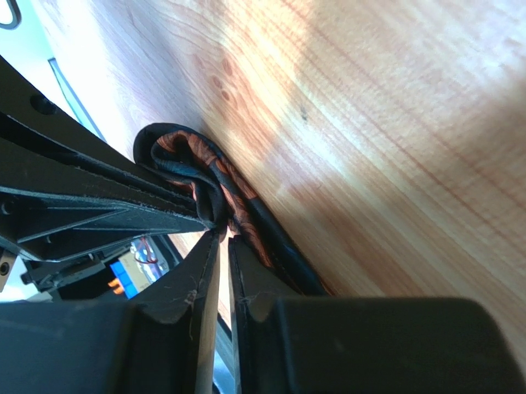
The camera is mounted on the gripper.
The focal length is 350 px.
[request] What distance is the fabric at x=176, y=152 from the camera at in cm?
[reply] It's about 15.8 cm away.
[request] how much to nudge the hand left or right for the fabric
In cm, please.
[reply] Maybe 2.1 cm left.
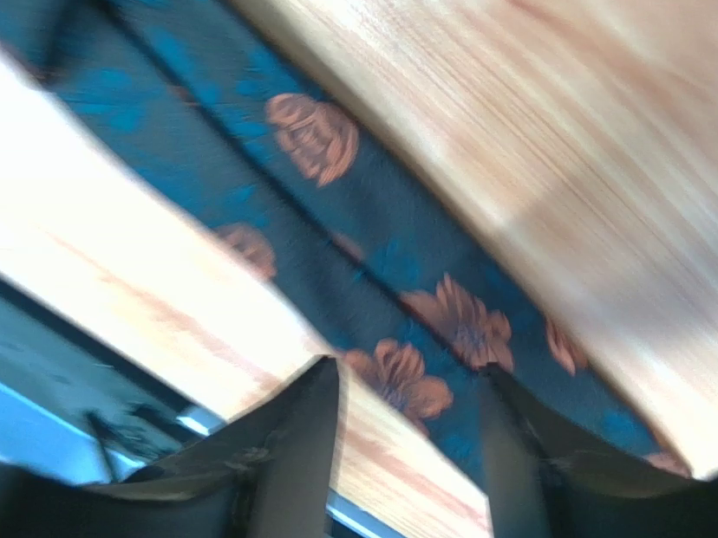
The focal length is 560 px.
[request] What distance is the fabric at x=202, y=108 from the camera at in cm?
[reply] It's about 13.3 cm away.
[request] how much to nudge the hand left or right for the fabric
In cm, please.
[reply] Maybe 4.9 cm left.
